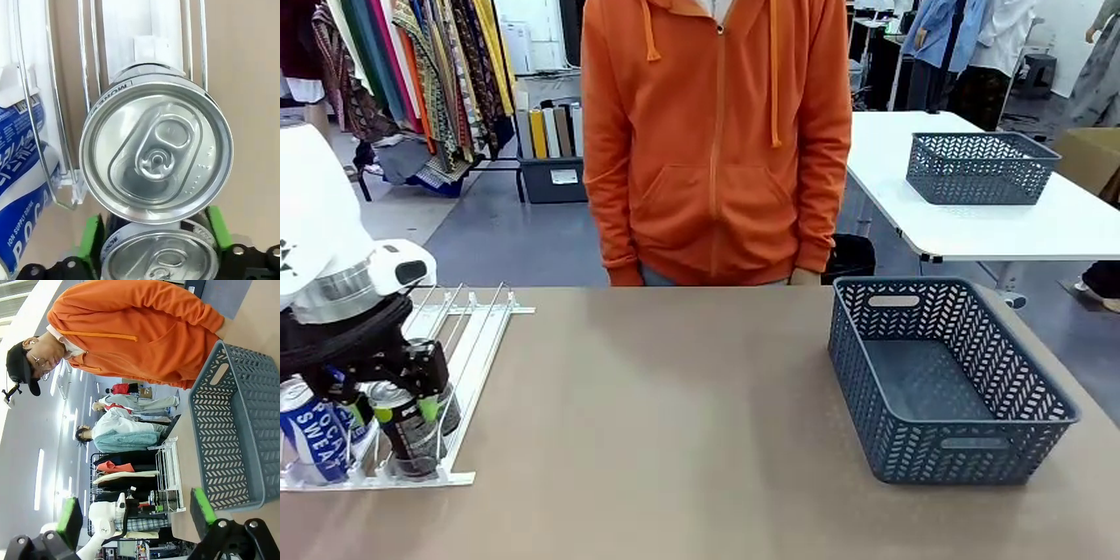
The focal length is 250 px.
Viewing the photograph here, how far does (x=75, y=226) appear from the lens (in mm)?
274

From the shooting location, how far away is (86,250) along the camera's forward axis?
4.52 inches

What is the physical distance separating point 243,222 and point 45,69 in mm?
271

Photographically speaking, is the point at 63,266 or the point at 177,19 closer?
the point at 63,266

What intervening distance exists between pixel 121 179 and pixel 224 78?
0.161 m

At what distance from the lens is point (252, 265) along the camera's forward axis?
92 mm

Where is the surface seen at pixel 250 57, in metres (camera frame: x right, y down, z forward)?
(0.102, -0.078, 0.214)

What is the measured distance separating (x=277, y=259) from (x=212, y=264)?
0.032 m

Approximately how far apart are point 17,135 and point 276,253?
170 millimetres

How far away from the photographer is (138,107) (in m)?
0.101

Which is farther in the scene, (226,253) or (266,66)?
(266,66)

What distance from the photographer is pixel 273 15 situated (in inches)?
7.83

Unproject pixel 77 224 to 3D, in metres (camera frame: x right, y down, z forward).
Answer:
(-0.072, 0.095, 0.273)

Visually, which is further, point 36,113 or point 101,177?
point 36,113

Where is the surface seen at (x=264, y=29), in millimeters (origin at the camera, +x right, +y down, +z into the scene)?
(116, -105, 204)

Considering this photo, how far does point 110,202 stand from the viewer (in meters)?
0.107

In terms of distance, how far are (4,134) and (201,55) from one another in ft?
0.561

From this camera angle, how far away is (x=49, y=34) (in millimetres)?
200

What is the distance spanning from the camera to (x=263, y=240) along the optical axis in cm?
28.8

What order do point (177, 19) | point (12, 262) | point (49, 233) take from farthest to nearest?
point (49, 233), point (177, 19), point (12, 262)

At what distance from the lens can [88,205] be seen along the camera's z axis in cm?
26.4

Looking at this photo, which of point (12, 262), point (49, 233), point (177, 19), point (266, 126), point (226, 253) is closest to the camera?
point (226, 253)

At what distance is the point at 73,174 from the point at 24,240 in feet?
0.348
